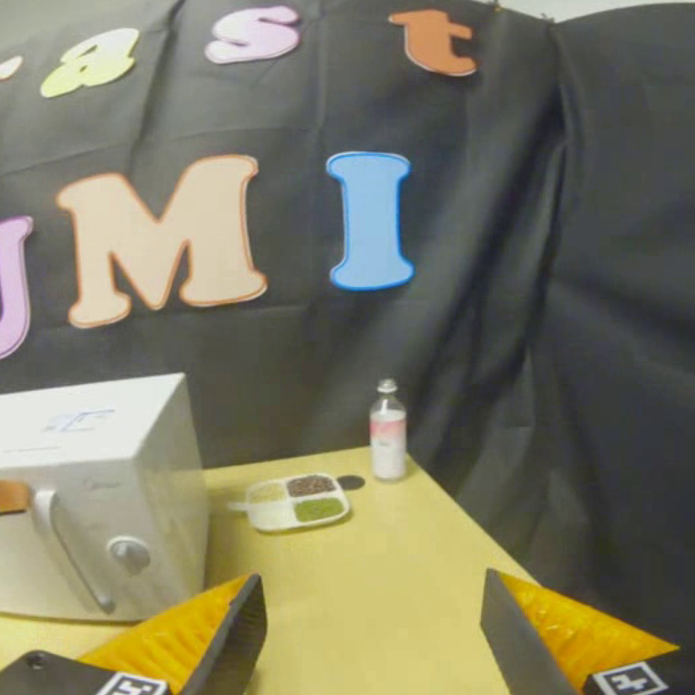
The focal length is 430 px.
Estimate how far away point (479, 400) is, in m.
0.922
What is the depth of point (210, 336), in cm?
71.6
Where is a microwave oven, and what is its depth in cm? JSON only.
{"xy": [73, 501], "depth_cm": 30.9}
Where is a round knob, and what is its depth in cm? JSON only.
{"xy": [126, 554], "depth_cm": 33.3}
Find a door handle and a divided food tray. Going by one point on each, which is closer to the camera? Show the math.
Door handle: at (63, 552), depth: about 29.5 cm
Divided food tray: at (298, 501), depth: about 65.6 cm
Compare the depths: 29.5 < 65.6
Closer to the camera: door handle
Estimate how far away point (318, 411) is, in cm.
82.6
